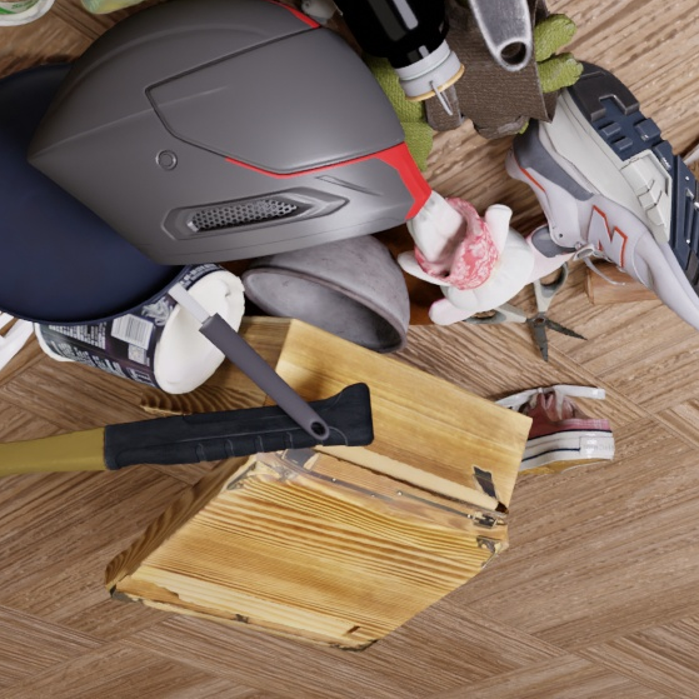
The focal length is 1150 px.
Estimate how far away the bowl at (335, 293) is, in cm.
94.6
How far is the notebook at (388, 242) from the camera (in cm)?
102.7
